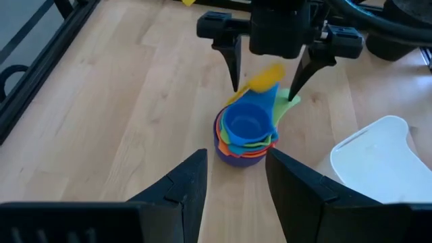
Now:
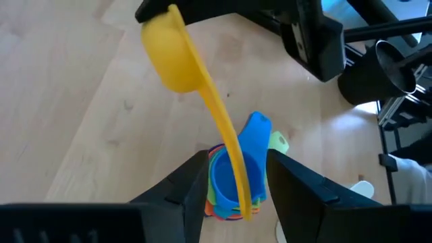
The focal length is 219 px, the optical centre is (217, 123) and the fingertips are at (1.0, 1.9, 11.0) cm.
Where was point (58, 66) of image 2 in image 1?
[115, 78]
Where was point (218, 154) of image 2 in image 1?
[227, 109]
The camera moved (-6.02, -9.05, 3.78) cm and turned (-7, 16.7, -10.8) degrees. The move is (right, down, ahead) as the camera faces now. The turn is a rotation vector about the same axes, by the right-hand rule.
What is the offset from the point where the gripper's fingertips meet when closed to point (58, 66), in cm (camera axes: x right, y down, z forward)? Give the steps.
Same point in image 1: (115, 78)
Lens distortion: small
Corrected for the turn = (115, 78) rotated by (7, -16.7, 10.8) degrees = (32, 6)
Shift in y = 6 - 66 = -60 px
Pixels from centre = 6 - 123 = -117 px
Depth = (focal length * move down - pixels from centre * move ahead) / shift = (219 * (-9.05) - (-117) * 3.78) / (-60) = (-1981.95 - (-442.26)) / (-60) = -1539.69 / (-60) = 25.7 cm
Right of the camera ~ -19.0 cm
Down from the camera ~ -6.8 cm
Offset = (right, down, depth) - fingertips = (-19.0, -6.8, 25.7) - (1.0, 1.9, 11.0) = (-20.0, -8.7, 14.7) cm
Would closing now pinch that exact spot? no
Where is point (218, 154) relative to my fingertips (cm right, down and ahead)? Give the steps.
Same point in image 1: (227, 109)
Lens distortion: small
Corrected for the turn = (227, 109) rotated by (7, -16.7, 10.8) degrees = (167, 77)
Shift in y = 77 - 154 = -77 px
Pixels from centre = 77 - 123 = -46 px
Depth = (focal length * move down - pixels from centre * move ahead) / shift = (219 * (-9.05) - (-46) * 3.78) / (-77) = (-1981.95 - (-173.88)) / (-77) = -1808.07 / (-77) = 23.5 cm
Right of the camera = (x - centre x) * depth / focal length = (218 - 217) * 23.5 / 219 = 0.1 cm
Down from the camera = (y - centre y) * depth / focal length = (154 - 123) * 23.5 / 219 = 3.3 cm
Offset = (right, down, depth) - fingertips = (0.1, 3.3, 23.5) - (1.0, 1.9, 11.0) = (-0.9, 1.4, 12.5) cm
Would closing now pinch that exact spot? no
